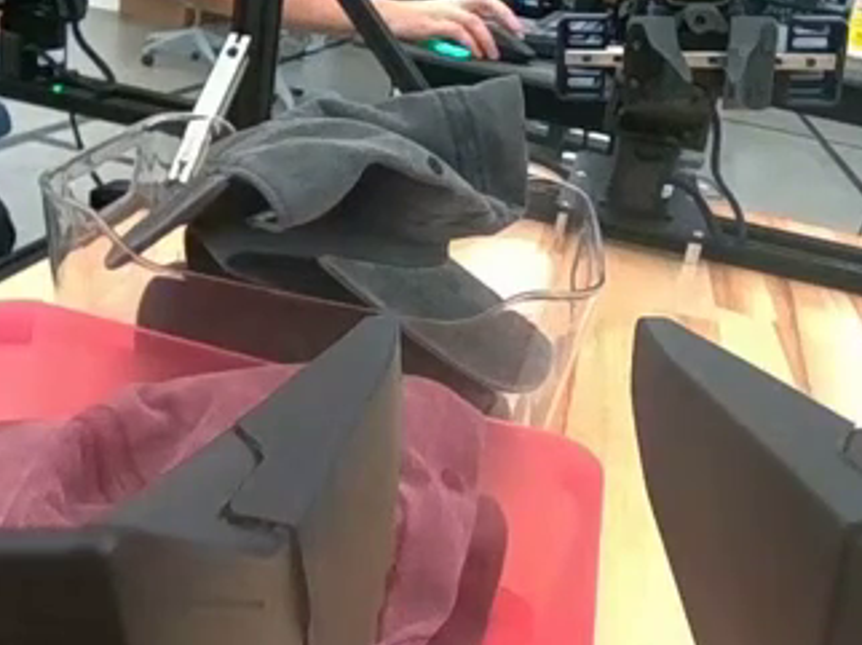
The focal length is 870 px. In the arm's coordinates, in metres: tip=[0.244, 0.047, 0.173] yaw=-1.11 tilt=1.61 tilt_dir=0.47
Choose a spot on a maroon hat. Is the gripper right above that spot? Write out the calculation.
Maroon hat: pixel (103, 472)
Where the gripper would land: below the image
Error right in the image ≈ -0.097 m
Error up in the image ≈ 0.136 m
Image right, in the arm's axes = (cos(yaw), sin(yaw)) = (cos(-1.11), sin(-1.11)) = (0.445, -0.896)
Image up, in the arm's axes = (-sin(yaw), cos(yaw)) = (0.896, 0.445)
Move = error right * image right + error up * image up = -0.097 * (0.445, -0.896) + 0.136 * (0.896, 0.445) = (0.079, 0.147) m
Target = tip + move = (0.244, 0.047) + (0.079, 0.147) = (0.323, 0.194) m
Length of the move = sqrt(0.079^2 + 0.147^2) = 0.167 m
Lined up (within 0.02 m)? 0.167 >= 0.02, so no
